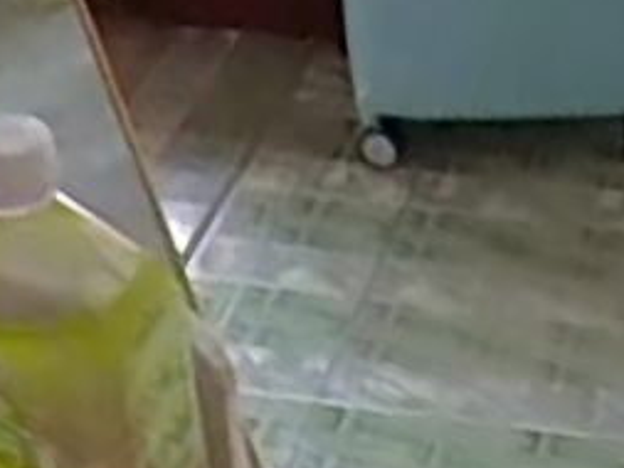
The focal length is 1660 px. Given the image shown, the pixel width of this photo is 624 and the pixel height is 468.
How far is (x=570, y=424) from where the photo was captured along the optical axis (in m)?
1.717

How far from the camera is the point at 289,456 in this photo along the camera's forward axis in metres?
1.685

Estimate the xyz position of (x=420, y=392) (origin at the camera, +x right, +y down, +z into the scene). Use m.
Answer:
(0.116, 0.171, 1.778)

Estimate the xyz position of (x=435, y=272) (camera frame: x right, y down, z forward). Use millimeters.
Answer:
(146, 45, 1961)

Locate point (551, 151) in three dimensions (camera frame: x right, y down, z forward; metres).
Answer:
(0.320, -0.111, 2.203)

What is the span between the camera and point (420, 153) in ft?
7.299

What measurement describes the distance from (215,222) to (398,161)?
0.991 ft

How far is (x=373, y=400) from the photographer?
1772 millimetres

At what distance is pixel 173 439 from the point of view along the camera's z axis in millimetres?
657

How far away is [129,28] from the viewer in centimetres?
276.2

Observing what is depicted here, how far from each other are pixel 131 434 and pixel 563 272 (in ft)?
4.557

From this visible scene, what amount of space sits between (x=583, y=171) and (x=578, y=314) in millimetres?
318

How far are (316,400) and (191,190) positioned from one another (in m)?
0.380

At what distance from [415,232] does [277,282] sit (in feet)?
0.691

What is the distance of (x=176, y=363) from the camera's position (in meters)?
0.651

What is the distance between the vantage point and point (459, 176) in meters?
2.196

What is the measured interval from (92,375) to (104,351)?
0.011 meters

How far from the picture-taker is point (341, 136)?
2264 millimetres
